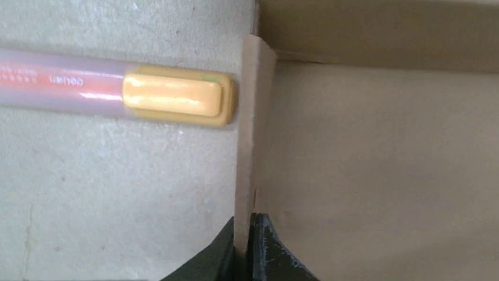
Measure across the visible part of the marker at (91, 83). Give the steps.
True span ≈ 2.4 cm
Edge pixels: (88, 114), (95, 58)
Apparent span = √((95 - 88)² + (114 - 58)²) = 56 px
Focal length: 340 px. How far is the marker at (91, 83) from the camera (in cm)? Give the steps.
Distance from the camera = focal length × true span / apparent span = 340 × 2.4 / 56 = 14.6 cm
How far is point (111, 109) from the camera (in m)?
0.145
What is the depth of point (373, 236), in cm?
18.1
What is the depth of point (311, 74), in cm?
16.2
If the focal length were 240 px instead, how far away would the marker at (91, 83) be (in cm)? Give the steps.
Distance from the camera = focal length × true span / apparent span = 240 × 2.4 / 56 = 10.3 cm
